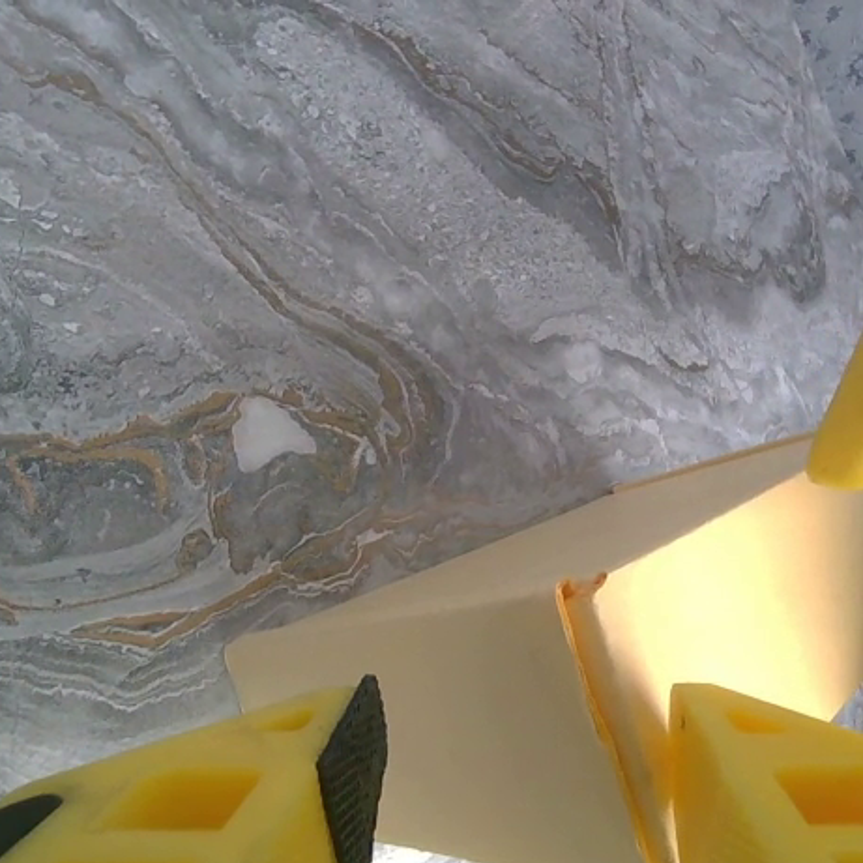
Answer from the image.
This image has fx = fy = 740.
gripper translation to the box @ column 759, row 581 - right by 3.9 centimeters, up by 0.2 centimeters, forward by 2.9 centimeters
